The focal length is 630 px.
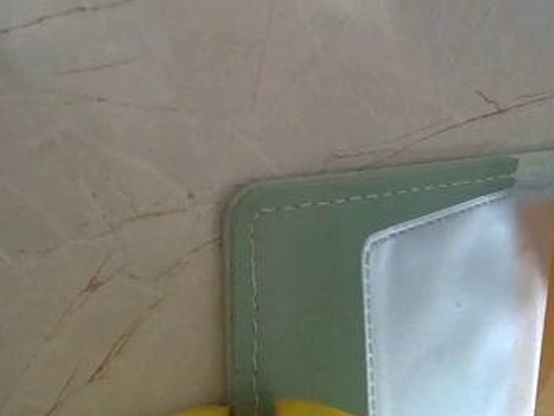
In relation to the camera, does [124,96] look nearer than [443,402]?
Yes

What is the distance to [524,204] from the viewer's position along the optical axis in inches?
4.62

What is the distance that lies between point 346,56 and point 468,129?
0.099 feet

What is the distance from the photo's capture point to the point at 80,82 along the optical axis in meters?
0.071

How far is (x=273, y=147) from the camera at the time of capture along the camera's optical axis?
8.7cm

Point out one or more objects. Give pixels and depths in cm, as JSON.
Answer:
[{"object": "card holder", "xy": [301, 274], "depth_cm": 9.3}]

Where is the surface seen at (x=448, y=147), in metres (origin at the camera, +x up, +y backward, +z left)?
(0.010, -0.107, -0.029)

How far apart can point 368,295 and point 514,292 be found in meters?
0.035

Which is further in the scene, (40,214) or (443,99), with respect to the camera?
(443,99)

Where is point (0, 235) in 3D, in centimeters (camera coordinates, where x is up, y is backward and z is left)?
(-0.3, -6.9, 3.1)

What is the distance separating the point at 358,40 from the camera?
3.61 inches

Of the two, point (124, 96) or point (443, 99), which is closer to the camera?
point (124, 96)

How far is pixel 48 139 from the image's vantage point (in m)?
0.070

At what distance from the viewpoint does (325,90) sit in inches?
3.55

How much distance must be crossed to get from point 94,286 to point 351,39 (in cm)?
5.0

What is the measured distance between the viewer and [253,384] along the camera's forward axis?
0.092 metres

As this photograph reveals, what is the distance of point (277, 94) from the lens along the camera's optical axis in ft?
0.282
